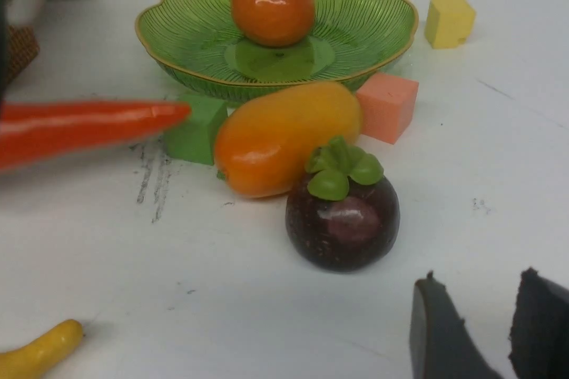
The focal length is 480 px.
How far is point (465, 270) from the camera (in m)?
0.272
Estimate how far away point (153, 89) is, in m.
0.423
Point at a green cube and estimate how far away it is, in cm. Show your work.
Pixel: (192, 137)
Edges: (185, 160), (204, 95)
Size in the image = sqrt((204 - 185)^2 + (160 - 95)^2) = 68 px
Real size ≈ 4.8 cm
Depth = focal length * real size / size in the image = 480 * 4.8 / 68 = 33.9 cm
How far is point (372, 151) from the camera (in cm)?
35.5
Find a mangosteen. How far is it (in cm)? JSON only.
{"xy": [342, 226], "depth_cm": 23.9}
